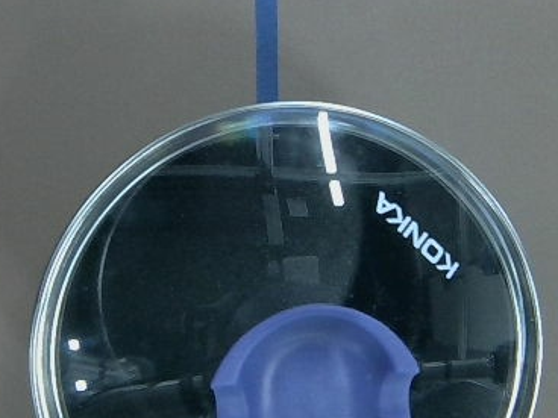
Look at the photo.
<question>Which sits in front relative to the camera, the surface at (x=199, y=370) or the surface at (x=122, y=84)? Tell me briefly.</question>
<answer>Closer: the surface at (x=199, y=370)</answer>
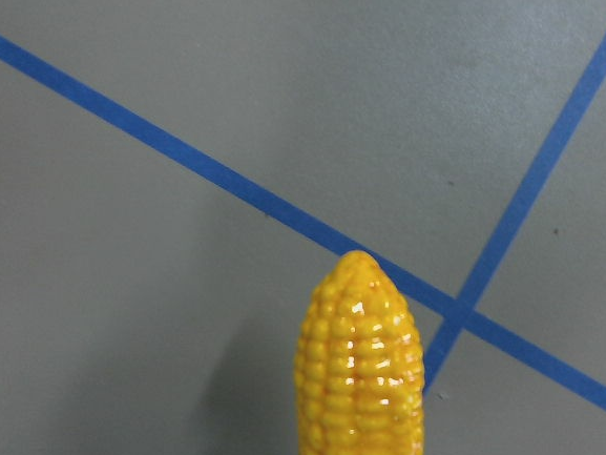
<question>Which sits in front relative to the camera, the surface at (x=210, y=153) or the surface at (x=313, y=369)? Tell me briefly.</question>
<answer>Closer: the surface at (x=313, y=369)</answer>
